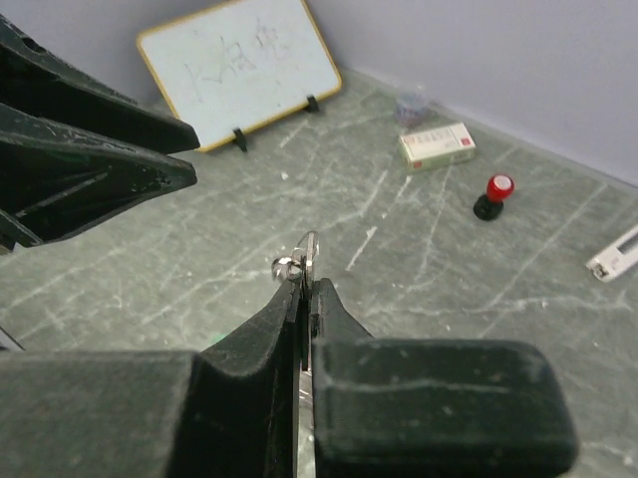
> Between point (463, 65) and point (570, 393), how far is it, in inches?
20.5
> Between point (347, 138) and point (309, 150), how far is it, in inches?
2.8
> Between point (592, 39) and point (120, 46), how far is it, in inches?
29.0
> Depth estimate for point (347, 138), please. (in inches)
27.5
